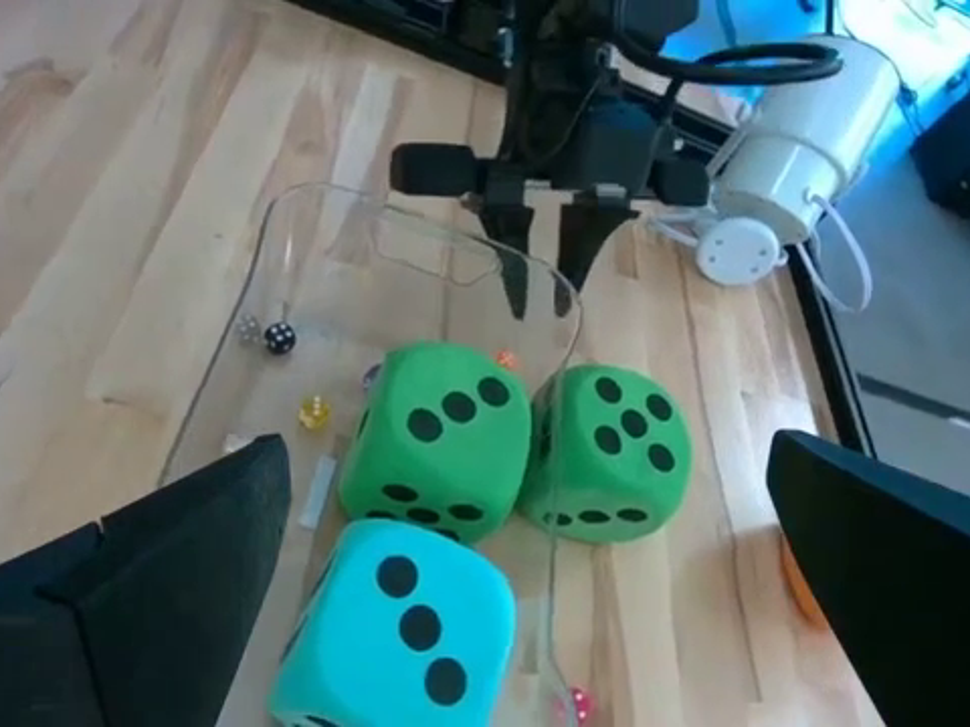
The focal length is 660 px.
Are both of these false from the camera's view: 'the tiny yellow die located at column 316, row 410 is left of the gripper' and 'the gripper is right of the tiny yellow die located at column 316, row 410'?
No.
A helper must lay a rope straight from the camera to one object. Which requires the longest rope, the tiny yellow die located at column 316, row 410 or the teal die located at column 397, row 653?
The tiny yellow die.
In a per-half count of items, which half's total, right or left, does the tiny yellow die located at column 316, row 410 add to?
Left.
